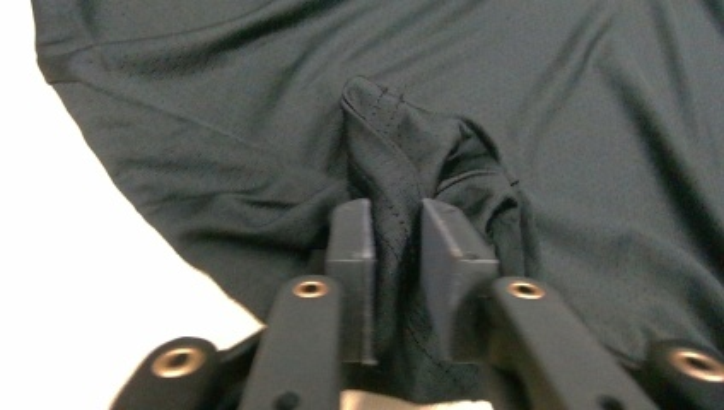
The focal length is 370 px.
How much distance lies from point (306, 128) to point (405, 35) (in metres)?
0.07

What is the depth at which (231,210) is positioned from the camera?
100 millimetres

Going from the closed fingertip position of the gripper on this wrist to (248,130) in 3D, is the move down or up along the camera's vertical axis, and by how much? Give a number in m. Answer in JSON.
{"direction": "up", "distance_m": 0.031}

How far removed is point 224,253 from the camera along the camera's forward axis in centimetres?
9.7

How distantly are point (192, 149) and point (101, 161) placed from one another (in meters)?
0.02

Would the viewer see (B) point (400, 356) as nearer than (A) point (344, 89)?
Yes

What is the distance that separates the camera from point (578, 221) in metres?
0.13

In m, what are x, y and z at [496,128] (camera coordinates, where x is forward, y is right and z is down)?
(0.141, 0.051, -0.029)

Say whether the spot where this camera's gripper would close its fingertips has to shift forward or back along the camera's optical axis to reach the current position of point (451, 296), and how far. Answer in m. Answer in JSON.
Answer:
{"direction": "back", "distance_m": 0.040}

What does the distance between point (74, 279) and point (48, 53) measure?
74 millimetres

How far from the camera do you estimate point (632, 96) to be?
0.544 ft

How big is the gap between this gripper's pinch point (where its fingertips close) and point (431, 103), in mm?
57

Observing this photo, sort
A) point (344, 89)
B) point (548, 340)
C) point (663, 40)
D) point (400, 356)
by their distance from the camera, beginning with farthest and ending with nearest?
point (663, 40) > point (344, 89) > point (400, 356) > point (548, 340)

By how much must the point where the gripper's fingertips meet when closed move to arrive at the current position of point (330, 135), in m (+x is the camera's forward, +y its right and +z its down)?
(0.008, -0.020, -0.030)

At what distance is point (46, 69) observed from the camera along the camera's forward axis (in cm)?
11.6

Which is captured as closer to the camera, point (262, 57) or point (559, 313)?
point (559, 313)

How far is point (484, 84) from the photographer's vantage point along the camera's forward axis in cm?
15.3

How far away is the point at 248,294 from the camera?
9.4cm

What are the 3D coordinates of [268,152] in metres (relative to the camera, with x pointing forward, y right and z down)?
(0.114, -0.029, -0.016)

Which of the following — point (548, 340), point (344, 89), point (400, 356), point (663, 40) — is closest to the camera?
point (548, 340)

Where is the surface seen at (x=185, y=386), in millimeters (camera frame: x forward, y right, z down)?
(50, -24, 25)

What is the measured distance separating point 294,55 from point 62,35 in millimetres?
78

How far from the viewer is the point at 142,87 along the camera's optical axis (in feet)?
0.39

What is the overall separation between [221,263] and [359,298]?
4.3cm

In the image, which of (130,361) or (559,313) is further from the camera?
(130,361)

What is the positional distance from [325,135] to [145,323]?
7.7 cm

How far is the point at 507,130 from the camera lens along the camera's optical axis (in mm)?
143
